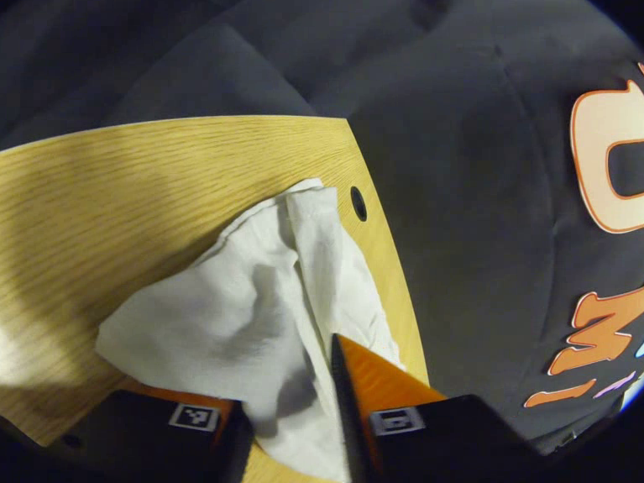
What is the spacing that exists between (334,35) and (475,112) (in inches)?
12.88

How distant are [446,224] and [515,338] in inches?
17.21

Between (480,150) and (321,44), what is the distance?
1.299 ft

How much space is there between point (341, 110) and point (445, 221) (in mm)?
349

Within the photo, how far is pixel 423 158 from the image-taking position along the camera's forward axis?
0.49 meters

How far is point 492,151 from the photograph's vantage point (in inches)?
16.04

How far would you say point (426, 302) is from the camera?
657 millimetres

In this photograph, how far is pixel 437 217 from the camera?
0.54 meters

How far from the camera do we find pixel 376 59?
1.349 feet

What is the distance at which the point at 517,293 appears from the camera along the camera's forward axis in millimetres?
503

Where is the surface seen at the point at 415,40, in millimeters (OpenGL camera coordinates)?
(191, 425, -351)

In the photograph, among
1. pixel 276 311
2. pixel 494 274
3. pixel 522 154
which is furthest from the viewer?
pixel 494 274

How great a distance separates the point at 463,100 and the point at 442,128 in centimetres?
8.0

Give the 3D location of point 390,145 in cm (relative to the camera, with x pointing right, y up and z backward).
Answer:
(14.4, 22.1, -50.9)

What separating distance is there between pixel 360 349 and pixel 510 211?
1.603 ft

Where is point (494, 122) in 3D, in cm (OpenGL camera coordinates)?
(32.5, 23.9, -37.6)

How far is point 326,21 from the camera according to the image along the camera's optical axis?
0.36 meters

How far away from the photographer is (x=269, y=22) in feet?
1.12

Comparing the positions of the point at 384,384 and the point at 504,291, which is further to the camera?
the point at 504,291

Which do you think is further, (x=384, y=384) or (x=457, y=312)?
(x=457, y=312)

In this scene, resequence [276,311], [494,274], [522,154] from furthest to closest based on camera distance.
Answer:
1. [494,274]
2. [522,154]
3. [276,311]

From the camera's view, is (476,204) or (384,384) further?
(476,204)

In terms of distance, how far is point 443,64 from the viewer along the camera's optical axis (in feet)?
1.18
